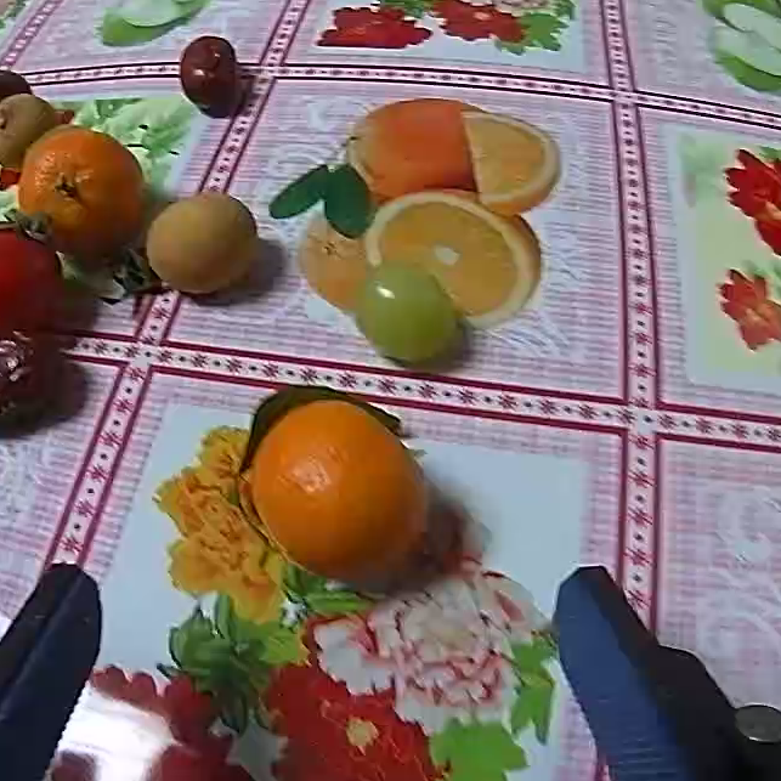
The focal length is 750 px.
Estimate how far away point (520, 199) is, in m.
0.20
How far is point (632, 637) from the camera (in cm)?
8.8
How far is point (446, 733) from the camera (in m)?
0.13
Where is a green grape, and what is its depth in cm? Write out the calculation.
Pixel: (405, 311)
Edge pixels: (370, 270), (441, 358)
Size in pixels = √((441 - 370)² + (358 - 270)²) = 113 px
Physical size ≈ 2.6 cm
Depth = focal length · physical size / size in pixels = 750 · 2.6 / 113 = 17.3 cm
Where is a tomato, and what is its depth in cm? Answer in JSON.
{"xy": [0, 283], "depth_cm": 17.5}
